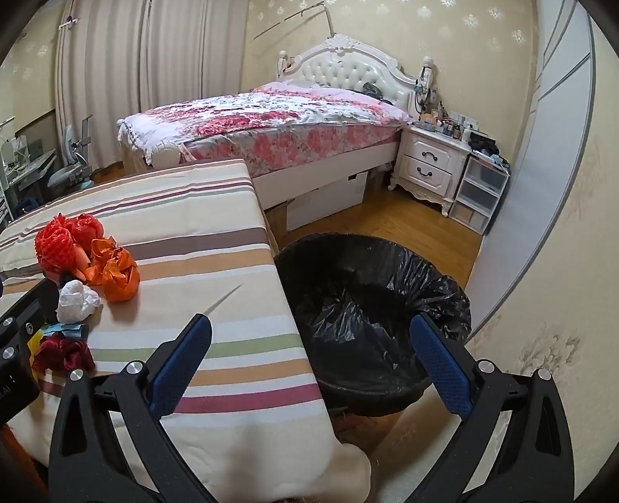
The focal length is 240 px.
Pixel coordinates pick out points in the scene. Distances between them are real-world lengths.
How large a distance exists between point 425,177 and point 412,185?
0.440 feet

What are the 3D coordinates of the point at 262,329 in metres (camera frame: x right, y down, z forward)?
(-0.036, 0.058, 0.173)

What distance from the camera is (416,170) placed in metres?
1.614

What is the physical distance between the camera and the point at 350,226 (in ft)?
4.631

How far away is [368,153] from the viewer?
1.419m

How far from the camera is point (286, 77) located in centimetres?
238.2

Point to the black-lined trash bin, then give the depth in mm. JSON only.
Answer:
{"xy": [374, 309], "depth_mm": 371}

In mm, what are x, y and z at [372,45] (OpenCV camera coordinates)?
(592, -1959, 1621)

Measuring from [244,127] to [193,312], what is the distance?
778 mm

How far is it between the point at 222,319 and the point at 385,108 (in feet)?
5.670

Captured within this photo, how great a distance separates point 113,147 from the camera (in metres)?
1.923

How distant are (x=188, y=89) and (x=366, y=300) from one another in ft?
10.408

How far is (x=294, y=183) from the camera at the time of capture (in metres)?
1.092

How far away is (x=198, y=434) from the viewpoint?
0.106 meters

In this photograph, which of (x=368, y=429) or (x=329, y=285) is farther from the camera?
(x=368, y=429)

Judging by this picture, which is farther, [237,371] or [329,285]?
[329,285]

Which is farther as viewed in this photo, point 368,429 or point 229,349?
point 368,429

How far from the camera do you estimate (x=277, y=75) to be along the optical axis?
245.8 centimetres
